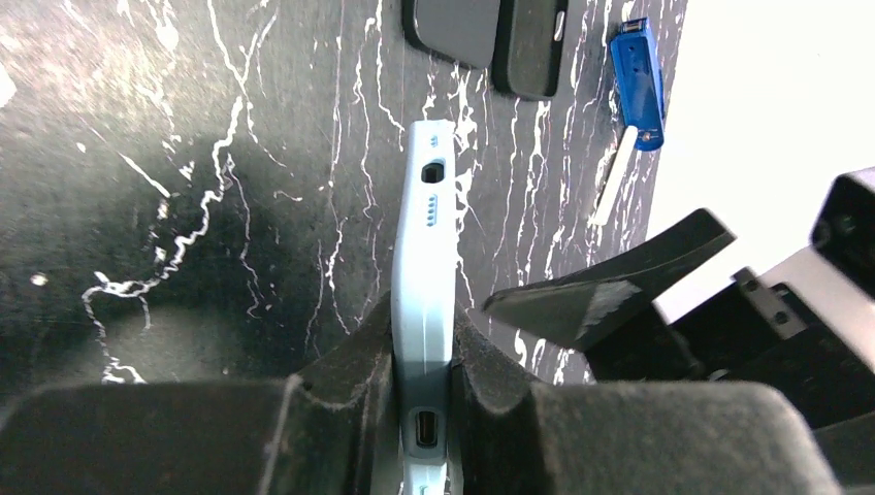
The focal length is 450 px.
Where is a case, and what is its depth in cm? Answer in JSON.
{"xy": [425, 237], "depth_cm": 9.1}
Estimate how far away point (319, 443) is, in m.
0.044
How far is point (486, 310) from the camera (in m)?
0.218
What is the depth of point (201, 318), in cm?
16.3
